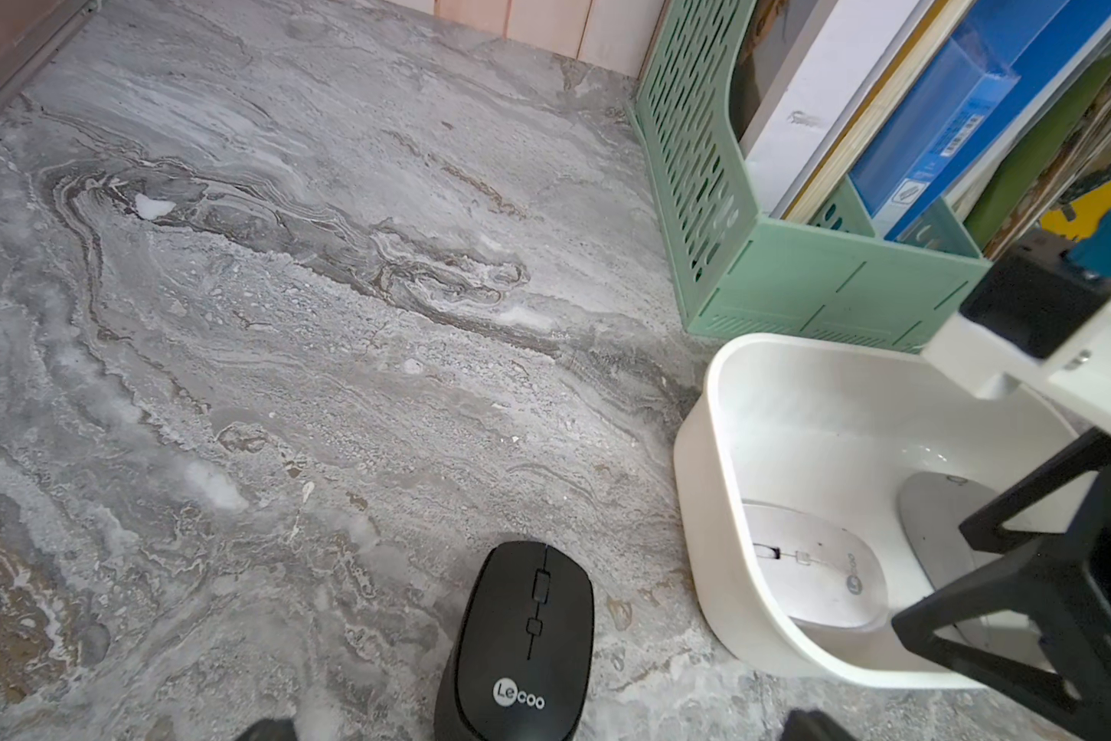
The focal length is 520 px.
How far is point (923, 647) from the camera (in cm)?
19.9
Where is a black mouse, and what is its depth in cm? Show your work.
Location: (514, 683)
Endpoints: (452, 648), (586, 694)
Size in the image = √((586 − 452)² + (694 − 648)²) = 142 px
Real size ≈ 5.5 cm
Depth = focal length × real size ÷ size in the image = 520 × 5.5 ÷ 142 = 20.1 cm
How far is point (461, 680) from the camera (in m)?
0.196
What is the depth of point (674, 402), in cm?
32.0
